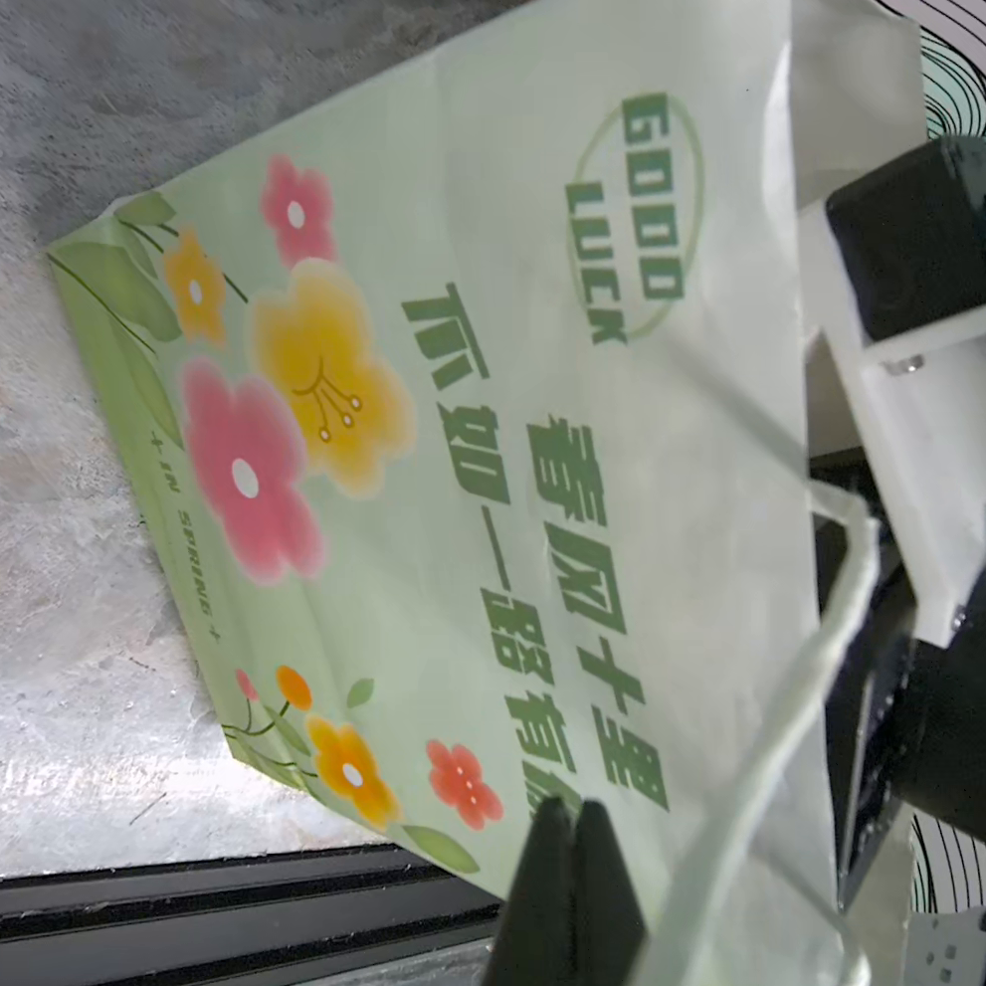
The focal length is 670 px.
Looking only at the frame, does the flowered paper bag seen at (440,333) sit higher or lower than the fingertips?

higher

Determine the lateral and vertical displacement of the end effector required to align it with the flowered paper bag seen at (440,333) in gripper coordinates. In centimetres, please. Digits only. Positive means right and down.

[-2.3, -4.6]

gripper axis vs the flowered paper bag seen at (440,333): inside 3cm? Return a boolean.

false

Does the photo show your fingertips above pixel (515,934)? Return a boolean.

true

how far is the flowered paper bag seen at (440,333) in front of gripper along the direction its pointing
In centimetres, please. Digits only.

6.7

